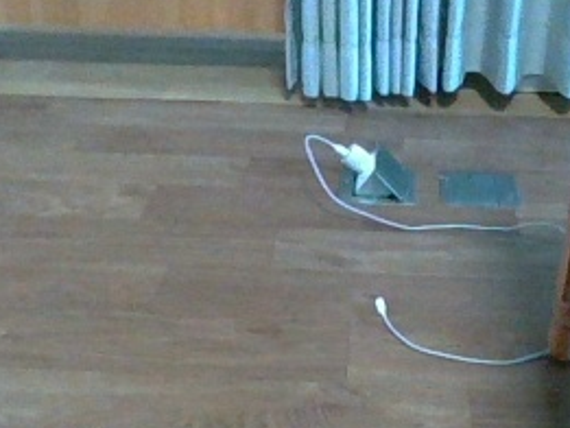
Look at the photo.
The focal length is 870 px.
[request] farther from camera: pixel <365, 31> or pixel <280, 317>?
[1] pixel <280, 317> [2] pixel <365, 31>
[reply] 2
[request] What's the camera-distance offset of pixel <291, 99> beyond pixel <188, 186>?
[1] 6.4 inches [2] 12.6 inches
[reply] 2
[request] What's the z-distance of pixel <51, 291> from the camera?
[1] 29.9 inches [2] 44.0 inches
[reply] 2
[request] Give me the range from the camera to pixel <64, 260>.
[1] 46.6 inches [2] 17.2 inches [3] 28.3 inches
[reply] 1
[request] So is pixel <125, 267> further from the camera than 20 inches, would you say?
[1] No [2] Yes
[reply] 2
[request] distance from pixel <64, 260> to pixel <280, 317>?
[1] 23.5 inches [2] 12.5 inches [3] 44.4 inches [4] 83.9 inches
[reply] 2
